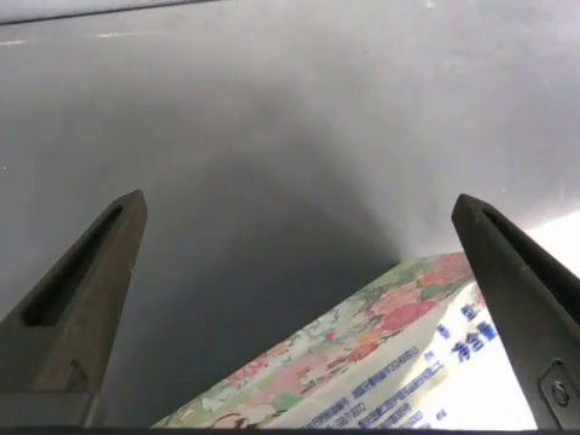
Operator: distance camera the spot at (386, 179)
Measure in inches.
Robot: 7.3 inches or so.
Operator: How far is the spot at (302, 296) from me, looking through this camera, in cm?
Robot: 17.2 centimeters or so.
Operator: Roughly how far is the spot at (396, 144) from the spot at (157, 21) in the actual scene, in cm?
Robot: Looks like 12.3 centimeters.
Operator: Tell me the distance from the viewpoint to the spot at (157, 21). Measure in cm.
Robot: 17.8 centimeters, roughly.
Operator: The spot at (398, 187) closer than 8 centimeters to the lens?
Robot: no
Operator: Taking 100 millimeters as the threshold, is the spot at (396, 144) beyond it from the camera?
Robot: yes
